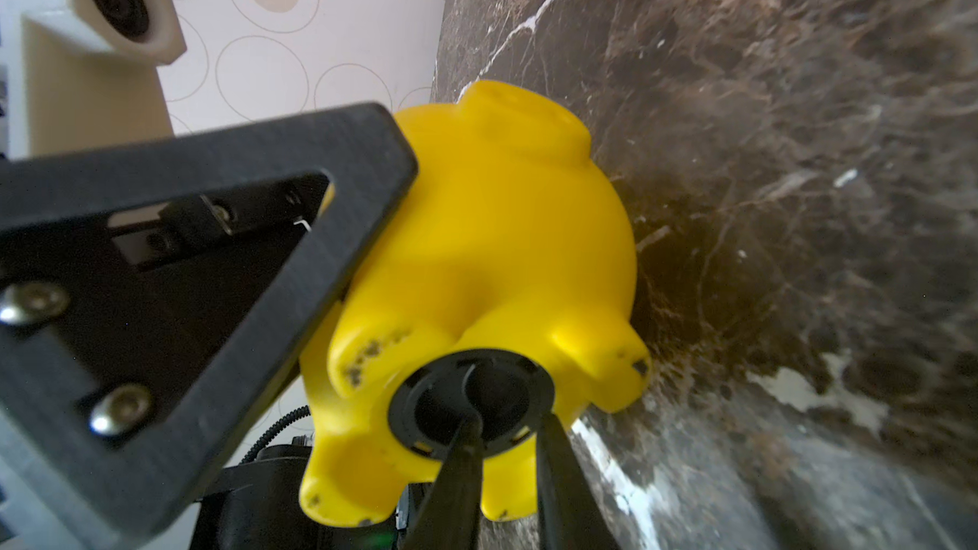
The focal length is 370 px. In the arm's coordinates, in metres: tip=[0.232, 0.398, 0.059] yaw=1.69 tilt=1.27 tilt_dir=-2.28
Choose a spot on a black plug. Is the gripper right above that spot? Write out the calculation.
Black plug: at (403, 409)
Where the gripper would land: (511, 433)
Offset right in the picture ≈ 0.005 m, after correcting for the viewing angle (in raw pixels, the point is left of the landing spot)
Offset up in the picture ≈ 0.006 m
Picture right, in the arm's axes = (cos(yaw), sin(yaw)) = (cos(1.69), sin(1.69)) = (-0.119, 0.993)
Picture up, in the arm's axes = (-sin(yaw), cos(yaw)) = (-0.993, -0.119)
Move = offset right * picture right + offset up * picture up = 0.005 * (-0.119, 0.993) + 0.006 * (-0.993, -0.119) = (-0.007, 0.004) m
New position = tip + move = (0.232, 0.398) + (-0.007, 0.004) = (0.225, 0.402) m
Distance to move = sqrt((-0.007)^2 + 0.004^2) = 0.008 m
Lined up (within 0.02 m)? 0.008 < 0.02, so yes
